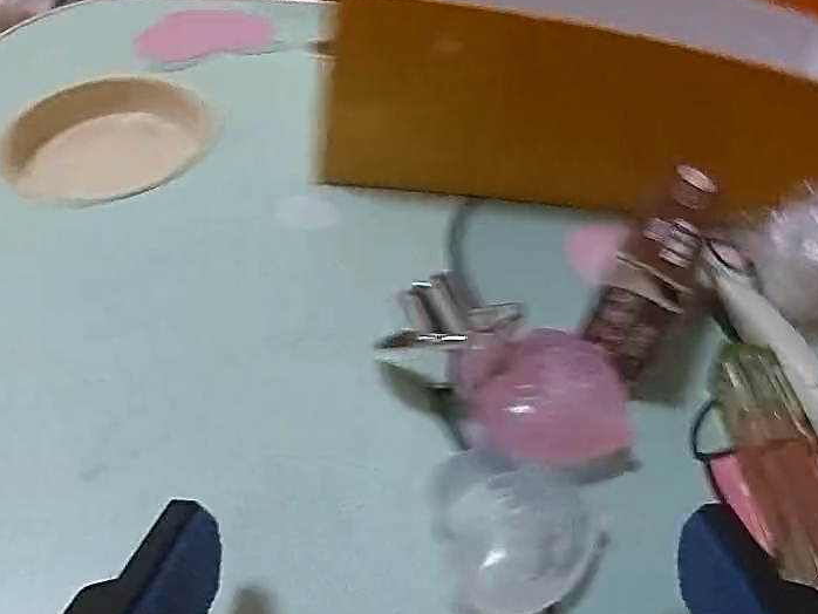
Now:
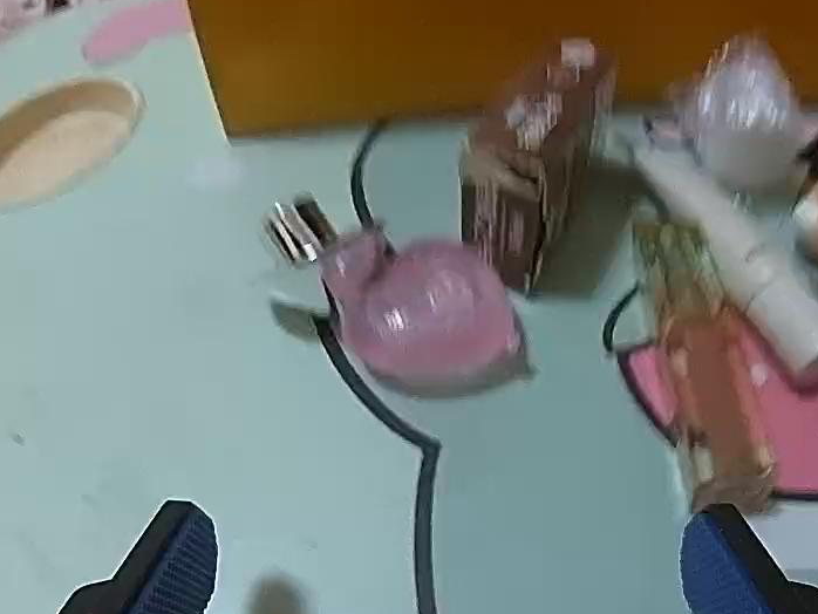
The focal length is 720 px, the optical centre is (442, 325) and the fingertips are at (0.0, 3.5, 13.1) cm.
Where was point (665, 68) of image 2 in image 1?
[734, 196]
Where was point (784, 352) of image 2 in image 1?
out of view
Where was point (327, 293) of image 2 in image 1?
[452, 368]
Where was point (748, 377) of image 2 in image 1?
out of view
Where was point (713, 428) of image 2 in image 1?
[797, 531]
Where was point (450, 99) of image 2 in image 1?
[545, 190]
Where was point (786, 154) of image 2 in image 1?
out of view
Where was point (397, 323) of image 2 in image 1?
[525, 409]
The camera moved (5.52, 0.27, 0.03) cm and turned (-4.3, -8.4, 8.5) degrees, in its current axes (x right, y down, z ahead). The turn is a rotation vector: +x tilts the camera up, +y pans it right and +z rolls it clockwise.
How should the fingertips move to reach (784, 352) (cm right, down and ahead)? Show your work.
In image 1: out of view, so can't triangulate
Depth by eye ~ 15.1 cm
Right of the camera ~ 7.8 cm
Down from the camera ~ 0.6 cm
Offset = (right, down, depth) - fingertips = (7.8, 0.6, 15.1) - (0.0, 3.5, 13.1) = (7.8, -2.9, 2.0) cm
Between the fingers? no
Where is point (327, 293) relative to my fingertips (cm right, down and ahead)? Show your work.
In image 1: (452, 368)
Lens distortion: small
With the camera's turn undone = (452, 368) rotated by (4.3, 8.4, -8.5) degrees = (560, 304)
Shift in x = 560 - 327 = 233 px
Pixels from centre = 560 - 442 = 118 px
Depth = (focal length * move right - pixels from centre * move ahead) / shift = (720 * 5.52 - 118 * 0.03) / 233 = (3974.4 - 3.54) / 233 = 3970.86 / 233 = 17.0 cm
Right of the camera = (x - centre x) * depth / focal length = (327 - 442) * 17.0 / 720 = -2.7 cm
Down from the camera = (y - centre y) * depth / focal length = (293 - 325) * 17.0 / 720 = -0.8 cm
Offset = (right, down, depth) - fingertips = (-2.7, -0.8, 17.0) - (0.0, 3.5, 13.1) = (-2.7, -4.3, 3.9) cm
Between the fingers? no
